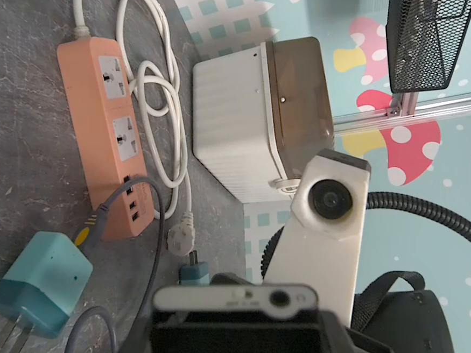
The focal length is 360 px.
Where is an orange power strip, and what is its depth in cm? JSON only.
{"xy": [90, 57], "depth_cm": 27.9}
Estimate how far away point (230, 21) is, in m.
0.69
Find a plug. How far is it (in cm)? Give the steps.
Pixel: (36, 295)
Edge pixels: (4, 275), (69, 317)
Size in the image = sqrt((69 - 4)**2 + (317 - 275)**2) = 77 px
Actual size ~ 4.3 cm
Distance = focal length * actual size / size in the image = 360 * 4.3 / 77 = 20.1 cm
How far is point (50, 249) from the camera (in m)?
0.21
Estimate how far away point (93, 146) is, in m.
0.29
